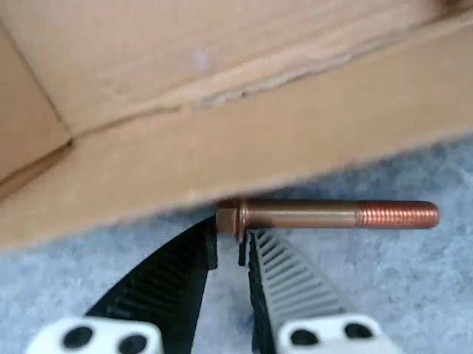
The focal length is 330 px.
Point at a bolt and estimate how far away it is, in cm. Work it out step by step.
Position in the image: (325, 215)
Opposite edges: (216, 220), (439, 220)
Apparent size = 439 - 216 = 223 px
Physical size ≈ 7.0 cm
Distance from the camera = focal length * physical size / apparent size = 330 * 7.0 / 223 = 10.4 cm
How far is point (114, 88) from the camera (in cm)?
9.9
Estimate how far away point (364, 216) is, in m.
0.104
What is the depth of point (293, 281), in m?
0.091
